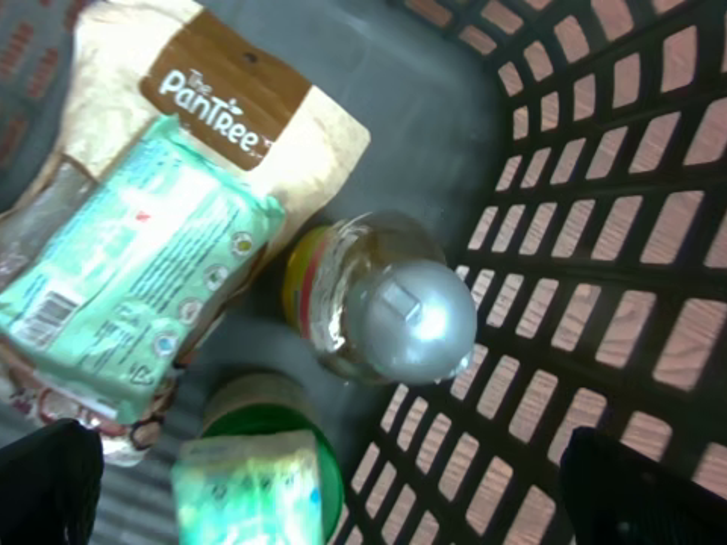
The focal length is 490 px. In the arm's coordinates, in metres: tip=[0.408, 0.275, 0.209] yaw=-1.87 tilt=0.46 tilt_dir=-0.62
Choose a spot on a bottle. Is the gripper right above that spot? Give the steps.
Bottle: pixel (379, 305)
Where the gripper would land: (272, 325)
Error right in the picture ≈ 0.017 m
Error up in the picture ≈ 0.026 m
Picture right, in the arm's axes = (cos(yaw), sin(yaw)) = (cos(-1.87), sin(-1.87)) = (-0.295, -0.956)
Picture up, in the arm's axes = (-sin(yaw), cos(yaw)) = (0.956, -0.295)
Move = error right · picture right + error up · picture up = 0.017 · (-0.295, -0.956) + 0.026 · (0.956, -0.295) = (0.020, -0.024) m
Target = tip + move = (0.408, 0.275) + (0.020, -0.024) = (0.428, 0.251) m
Length of the move = √(0.020² + (-0.024)²) = 0.031 m
Lined up (within 0.02 m)? 0.031 ≥ 0.02, so no
